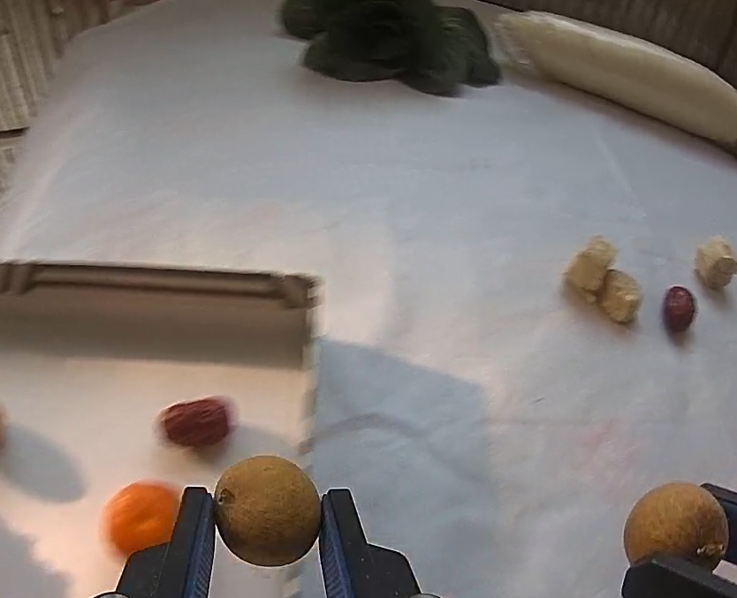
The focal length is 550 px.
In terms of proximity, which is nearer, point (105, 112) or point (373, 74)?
point (105, 112)

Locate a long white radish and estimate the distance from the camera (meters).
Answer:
[632, 79], 0.425 meters

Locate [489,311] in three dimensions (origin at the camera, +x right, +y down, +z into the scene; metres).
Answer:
(0.060, 0.005, 0.265)

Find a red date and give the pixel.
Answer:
[680, 307]

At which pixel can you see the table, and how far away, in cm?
(446, 225), 30.1 cm

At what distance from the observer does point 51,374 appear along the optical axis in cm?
20.5

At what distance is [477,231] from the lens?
0.989 feet

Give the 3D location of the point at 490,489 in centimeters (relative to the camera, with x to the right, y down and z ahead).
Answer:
(5.1, 7.4, 20.7)

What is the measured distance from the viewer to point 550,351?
25.7 cm

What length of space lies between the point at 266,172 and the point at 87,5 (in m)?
0.46

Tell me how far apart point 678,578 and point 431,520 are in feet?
0.37

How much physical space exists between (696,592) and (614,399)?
164 millimetres

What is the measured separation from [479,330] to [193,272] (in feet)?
0.44

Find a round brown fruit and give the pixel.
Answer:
(268, 520)

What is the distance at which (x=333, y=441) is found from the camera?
0.21m

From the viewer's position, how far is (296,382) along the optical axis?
222 millimetres

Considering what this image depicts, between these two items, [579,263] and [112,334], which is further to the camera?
[579,263]

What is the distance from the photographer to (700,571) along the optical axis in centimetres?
9.2

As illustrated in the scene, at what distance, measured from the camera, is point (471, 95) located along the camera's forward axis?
0.41 m

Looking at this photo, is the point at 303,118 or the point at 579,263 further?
the point at 303,118

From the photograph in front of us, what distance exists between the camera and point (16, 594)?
0.475ft
